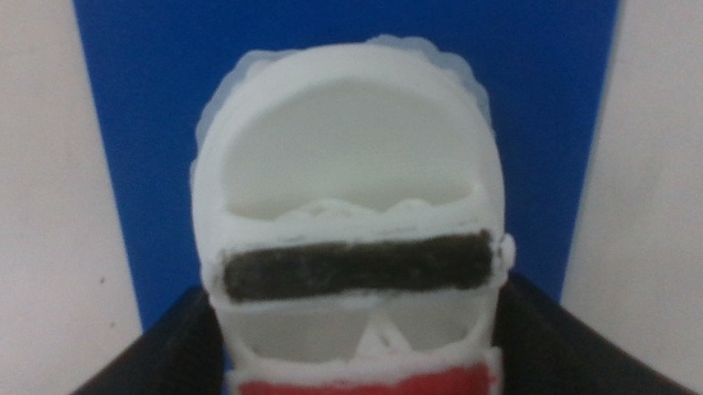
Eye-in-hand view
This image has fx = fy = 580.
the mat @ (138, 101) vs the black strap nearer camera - The black strap
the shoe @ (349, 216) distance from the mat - 5 centimeters
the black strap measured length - 4 centimeters
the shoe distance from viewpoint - 9 centimeters
